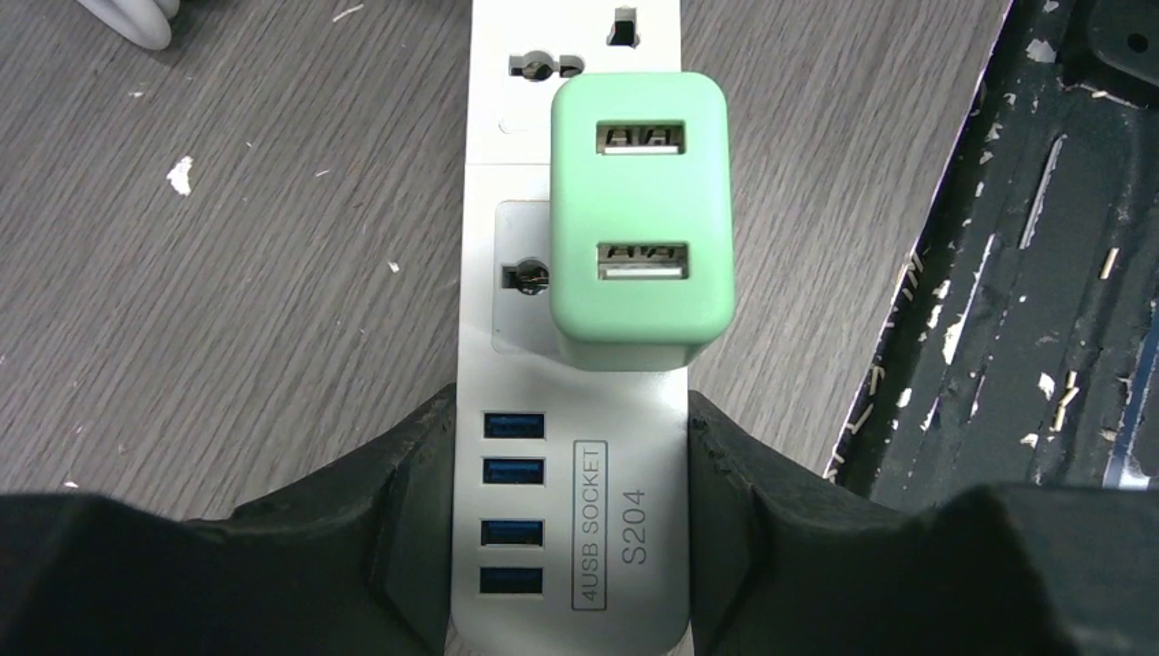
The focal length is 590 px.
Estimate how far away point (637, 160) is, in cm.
8.5
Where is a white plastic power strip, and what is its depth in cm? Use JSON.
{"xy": [610, 499], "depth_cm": 11.8}
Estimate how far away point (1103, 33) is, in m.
0.173
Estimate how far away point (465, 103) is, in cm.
16.6
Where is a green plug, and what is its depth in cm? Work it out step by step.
Position in the image: (641, 192)
Edges: (551, 222), (730, 222)
Size in the image = 730 - 551 = 179 px
Actual size ≈ 2.5 cm
Distance from the camera = focal length × actual size / size in the image = 590 × 2.5 / 179 = 8.2 cm
